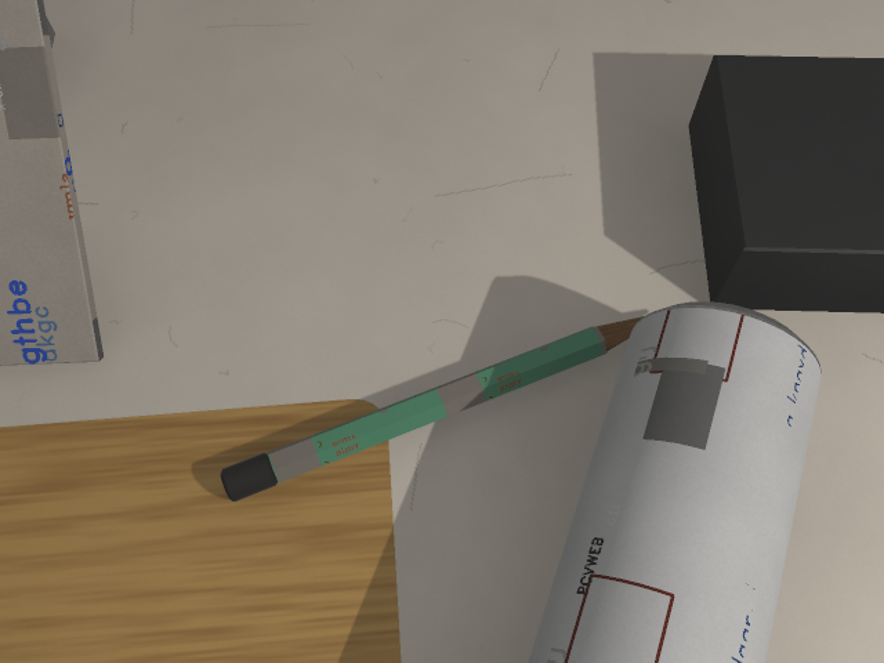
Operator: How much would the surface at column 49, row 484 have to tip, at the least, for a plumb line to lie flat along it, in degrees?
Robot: 90°.
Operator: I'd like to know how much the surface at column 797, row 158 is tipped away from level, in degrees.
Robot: 0°.
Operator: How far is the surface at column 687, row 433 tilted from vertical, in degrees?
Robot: 75°.
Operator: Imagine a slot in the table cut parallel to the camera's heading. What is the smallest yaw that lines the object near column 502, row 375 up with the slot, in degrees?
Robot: 68°.
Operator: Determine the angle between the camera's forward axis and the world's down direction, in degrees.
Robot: 28°.
